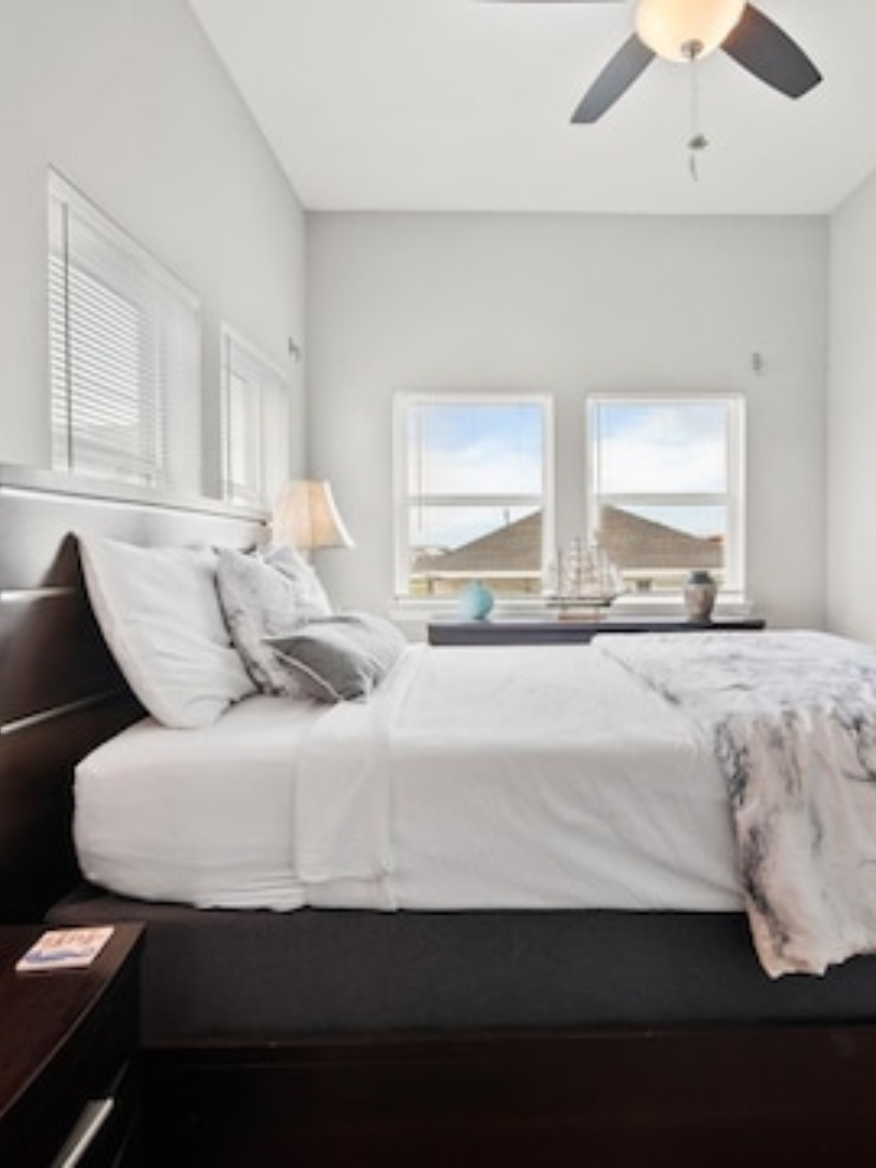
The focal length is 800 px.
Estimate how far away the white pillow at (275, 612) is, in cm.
194.2
